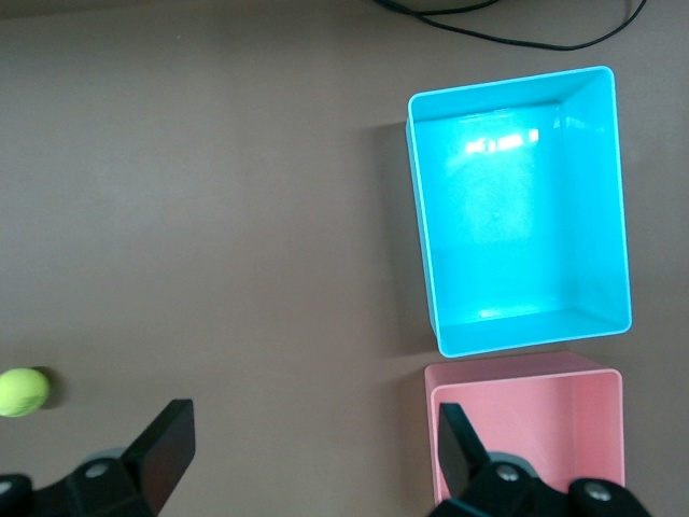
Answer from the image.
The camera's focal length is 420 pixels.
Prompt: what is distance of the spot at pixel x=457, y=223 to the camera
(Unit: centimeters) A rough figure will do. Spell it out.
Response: Fifty-nine centimetres.

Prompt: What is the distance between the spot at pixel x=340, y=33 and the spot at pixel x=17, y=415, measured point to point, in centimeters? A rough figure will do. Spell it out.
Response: Seventy centimetres.

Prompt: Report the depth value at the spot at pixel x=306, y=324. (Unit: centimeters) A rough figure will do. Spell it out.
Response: Sixty-one centimetres.

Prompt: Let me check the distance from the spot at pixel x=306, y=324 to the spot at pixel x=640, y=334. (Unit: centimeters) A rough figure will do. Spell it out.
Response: Forty-nine centimetres.

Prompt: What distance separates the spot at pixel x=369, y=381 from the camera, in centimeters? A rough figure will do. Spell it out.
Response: Sixty-two centimetres.

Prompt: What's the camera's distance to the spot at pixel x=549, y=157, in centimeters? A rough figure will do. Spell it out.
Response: Fifty-eight centimetres.

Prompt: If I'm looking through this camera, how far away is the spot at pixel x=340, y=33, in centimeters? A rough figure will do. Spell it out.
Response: Fifty-six centimetres.

